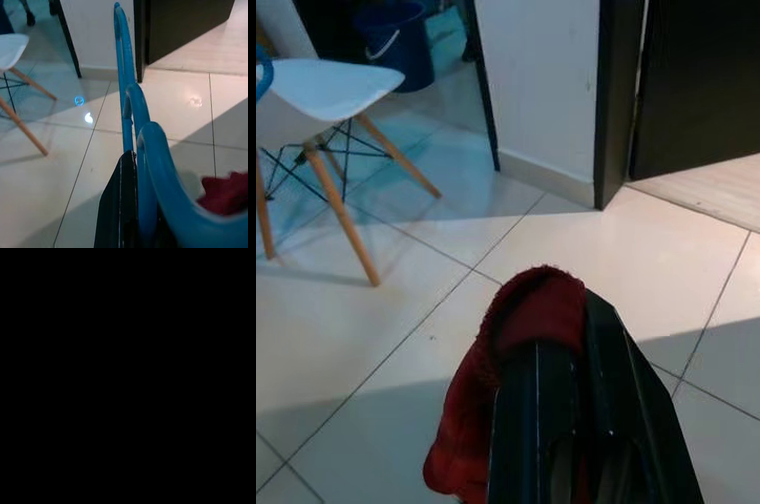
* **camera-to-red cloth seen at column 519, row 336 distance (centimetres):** 8.0
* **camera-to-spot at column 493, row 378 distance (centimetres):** 8.4
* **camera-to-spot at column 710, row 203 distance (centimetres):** 116.0
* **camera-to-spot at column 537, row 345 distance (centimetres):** 7.8
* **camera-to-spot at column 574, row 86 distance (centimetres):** 98.0
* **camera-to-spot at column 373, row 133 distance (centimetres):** 112.4
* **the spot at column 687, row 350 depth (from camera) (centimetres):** 89.4
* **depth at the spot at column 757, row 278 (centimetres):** 98.1
